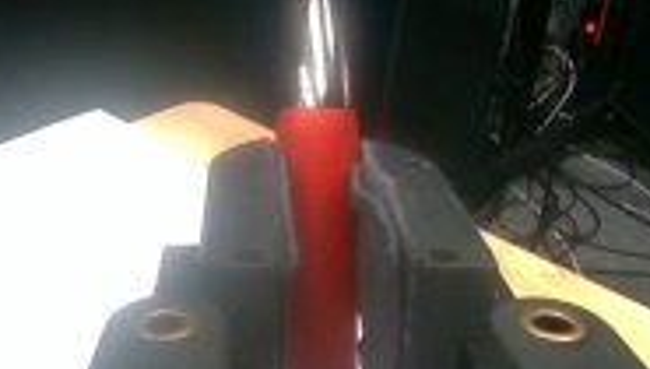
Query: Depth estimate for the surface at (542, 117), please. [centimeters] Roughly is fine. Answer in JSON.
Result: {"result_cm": 185}
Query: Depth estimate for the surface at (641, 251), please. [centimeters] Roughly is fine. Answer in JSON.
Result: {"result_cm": 166}
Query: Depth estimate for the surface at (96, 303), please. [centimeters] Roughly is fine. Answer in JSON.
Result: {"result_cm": 38}
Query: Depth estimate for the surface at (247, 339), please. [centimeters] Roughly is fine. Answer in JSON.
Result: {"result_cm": 8}
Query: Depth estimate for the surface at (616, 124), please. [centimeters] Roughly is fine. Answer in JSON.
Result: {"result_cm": 194}
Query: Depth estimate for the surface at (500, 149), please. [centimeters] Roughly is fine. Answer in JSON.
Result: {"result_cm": 178}
